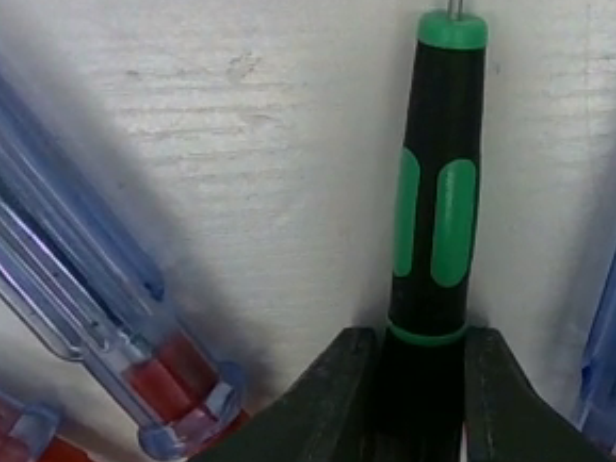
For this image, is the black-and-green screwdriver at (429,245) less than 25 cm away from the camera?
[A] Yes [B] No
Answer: [A] Yes
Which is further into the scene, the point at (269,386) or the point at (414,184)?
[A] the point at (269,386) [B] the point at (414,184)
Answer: [A] the point at (269,386)
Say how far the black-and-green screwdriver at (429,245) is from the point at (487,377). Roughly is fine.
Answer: 2 cm
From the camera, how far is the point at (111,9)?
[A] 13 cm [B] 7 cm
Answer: [A] 13 cm
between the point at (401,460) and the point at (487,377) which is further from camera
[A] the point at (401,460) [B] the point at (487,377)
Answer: [A] the point at (401,460)
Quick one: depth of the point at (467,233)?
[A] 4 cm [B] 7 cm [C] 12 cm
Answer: [C] 12 cm
